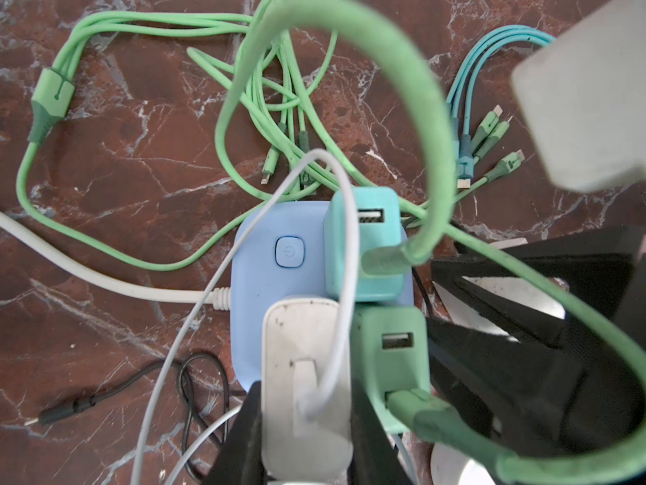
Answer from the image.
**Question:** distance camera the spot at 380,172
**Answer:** 0.189 metres

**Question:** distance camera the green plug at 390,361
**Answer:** 0.098 metres

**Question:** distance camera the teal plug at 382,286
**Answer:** 0.099 metres

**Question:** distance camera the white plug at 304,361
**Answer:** 0.077 metres

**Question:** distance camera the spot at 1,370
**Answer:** 0.140 metres

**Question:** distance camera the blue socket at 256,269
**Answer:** 0.132 metres

